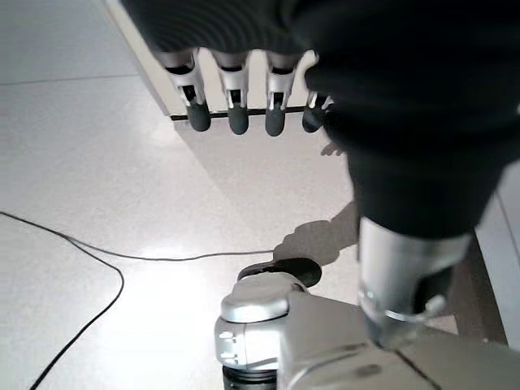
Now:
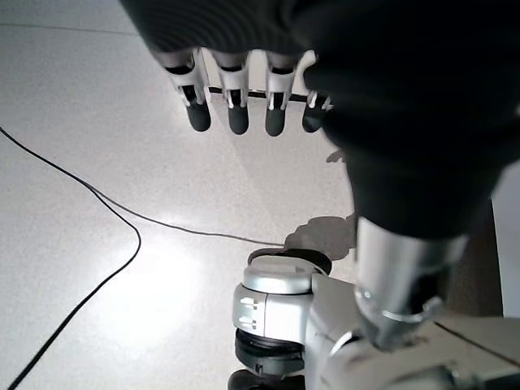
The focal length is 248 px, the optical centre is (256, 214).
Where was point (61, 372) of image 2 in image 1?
out of view
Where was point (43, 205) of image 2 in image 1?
[19, 263]
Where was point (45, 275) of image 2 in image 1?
[32, 336]
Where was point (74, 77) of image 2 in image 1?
[33, 130]
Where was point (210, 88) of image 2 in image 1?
[171, 117]
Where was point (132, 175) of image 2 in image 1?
[106, 217]
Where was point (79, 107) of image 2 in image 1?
[42, 158]
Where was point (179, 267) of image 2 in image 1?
[169, 301]
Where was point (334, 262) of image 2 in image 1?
[324, 266]
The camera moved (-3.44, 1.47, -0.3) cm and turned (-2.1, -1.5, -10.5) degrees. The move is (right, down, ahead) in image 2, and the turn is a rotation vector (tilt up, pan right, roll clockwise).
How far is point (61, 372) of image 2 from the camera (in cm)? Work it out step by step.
In image 1: out of view, so can't triangulate
Depth ≈ 54.1 cm
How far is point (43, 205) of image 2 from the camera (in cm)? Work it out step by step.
In image 1: (19, 263)
Lens distortion: small
With the camera's turn undone = (19, 263) rotated by (2.1, 1.5, 10.5) degrees = (28, 211)
Disparity in x = 28 - 43 = -15 px
Pixels from centre = 28 - 256 = -228 px
Depth = (focal length * move right - pixels from centre * move ahead) / disparity = (248 * (-3.44) - (-228) * (-0.3)) / (-15) = (-853.12 - 68.4) / (-15) = -921.52 / (-15) = 61.4 cm
